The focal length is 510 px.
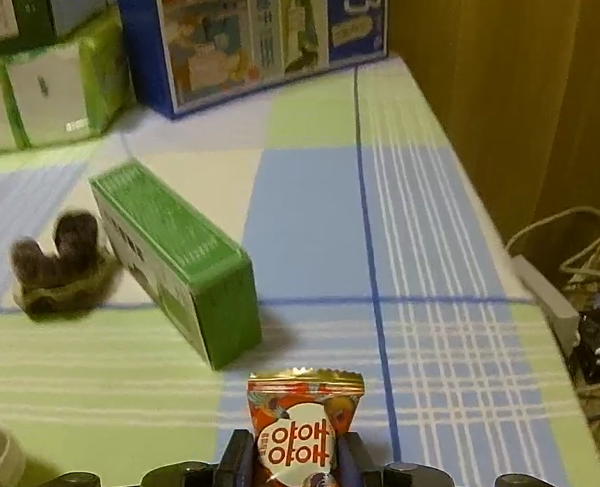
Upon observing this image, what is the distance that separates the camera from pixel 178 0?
41.3 cm

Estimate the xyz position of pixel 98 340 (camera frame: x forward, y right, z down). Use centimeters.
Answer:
(25.8, -10.7, 4.9)

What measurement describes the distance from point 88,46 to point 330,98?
23.2cm

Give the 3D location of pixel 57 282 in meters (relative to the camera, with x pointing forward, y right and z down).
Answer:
(0.264, -0.133, 0.018)

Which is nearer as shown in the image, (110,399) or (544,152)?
(110,399)

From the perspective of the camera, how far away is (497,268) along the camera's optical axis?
0.294 metres

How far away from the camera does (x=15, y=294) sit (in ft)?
0.906

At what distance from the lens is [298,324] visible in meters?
0.263

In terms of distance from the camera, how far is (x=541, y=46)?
636 millimetres

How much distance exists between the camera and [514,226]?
813mm

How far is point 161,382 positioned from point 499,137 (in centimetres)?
64.3

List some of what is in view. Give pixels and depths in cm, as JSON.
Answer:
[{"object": "candy", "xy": [300, 468], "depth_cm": 12.9}, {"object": "desk", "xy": [436, 228], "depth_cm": 32.5}, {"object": "green box", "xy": [185, 256], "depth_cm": 22.1}]

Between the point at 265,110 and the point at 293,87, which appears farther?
the point at 293,87

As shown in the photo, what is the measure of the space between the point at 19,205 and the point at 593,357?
0.690m

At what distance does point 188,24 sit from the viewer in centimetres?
43.1

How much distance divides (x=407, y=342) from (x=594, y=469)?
4.37 inches

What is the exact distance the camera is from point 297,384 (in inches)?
6.06
